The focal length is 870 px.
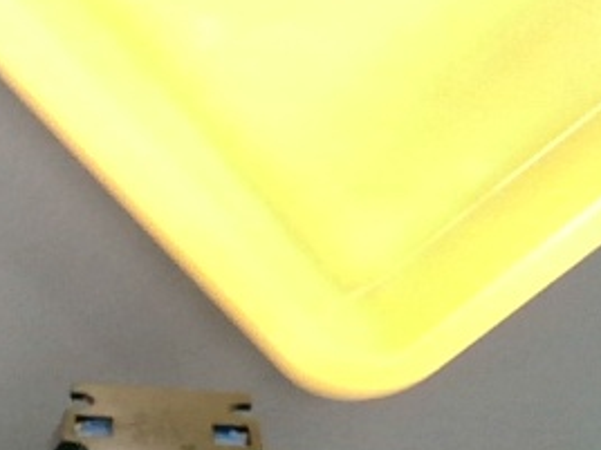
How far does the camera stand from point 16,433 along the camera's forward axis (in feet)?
1.008

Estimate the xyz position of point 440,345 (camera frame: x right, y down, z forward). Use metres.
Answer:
(0.046, 0.040, 0.297)

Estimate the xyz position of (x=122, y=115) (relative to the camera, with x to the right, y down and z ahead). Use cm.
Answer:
(-5.2, -3.2, 24.6)

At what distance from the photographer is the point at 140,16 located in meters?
0.262

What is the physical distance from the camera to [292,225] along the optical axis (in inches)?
11.75

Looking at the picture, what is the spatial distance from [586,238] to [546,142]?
0.037m

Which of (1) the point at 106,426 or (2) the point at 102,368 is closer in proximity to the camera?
(1) the point at 106,426

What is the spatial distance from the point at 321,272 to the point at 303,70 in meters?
0.072

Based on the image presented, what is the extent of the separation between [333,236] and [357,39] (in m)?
0.068

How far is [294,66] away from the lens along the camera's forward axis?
279mm

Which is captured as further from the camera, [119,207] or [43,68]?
[119,207]

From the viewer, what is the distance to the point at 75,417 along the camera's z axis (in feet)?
0.495

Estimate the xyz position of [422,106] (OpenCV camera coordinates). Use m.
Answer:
(0.040, -0.039, 0.294)

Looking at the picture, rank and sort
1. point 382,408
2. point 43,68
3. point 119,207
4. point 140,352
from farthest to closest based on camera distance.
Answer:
point 382,408 > point 140,352 > point 119,207 > point 43,68

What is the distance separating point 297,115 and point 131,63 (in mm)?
57

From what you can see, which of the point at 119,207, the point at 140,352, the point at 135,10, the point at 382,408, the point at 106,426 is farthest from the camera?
the point at 382,408

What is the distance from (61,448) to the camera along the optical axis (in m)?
0.144

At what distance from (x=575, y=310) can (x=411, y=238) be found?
0.075 meters

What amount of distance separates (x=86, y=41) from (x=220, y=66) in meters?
0.044

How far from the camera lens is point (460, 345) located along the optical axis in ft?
0.977

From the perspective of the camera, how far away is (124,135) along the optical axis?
0.248 metres

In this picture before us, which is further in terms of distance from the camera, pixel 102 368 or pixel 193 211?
pixel 102 368

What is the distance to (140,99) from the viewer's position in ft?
0.859
